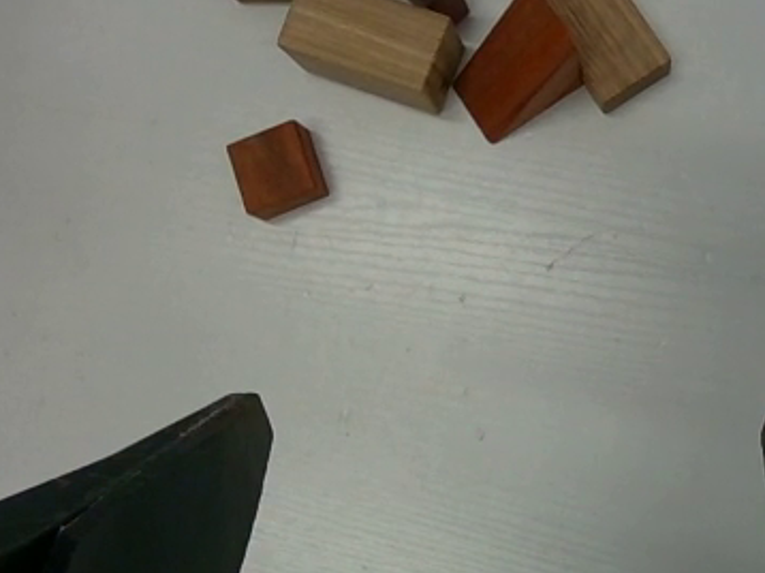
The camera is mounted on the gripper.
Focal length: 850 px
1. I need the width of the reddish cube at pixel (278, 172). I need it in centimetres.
3.3 centimetres
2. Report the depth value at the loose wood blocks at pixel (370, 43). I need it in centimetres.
30.2 centimetres
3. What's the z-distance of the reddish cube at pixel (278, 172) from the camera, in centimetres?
31.9 centimetres
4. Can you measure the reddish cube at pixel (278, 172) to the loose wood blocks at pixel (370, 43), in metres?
0.060 metres
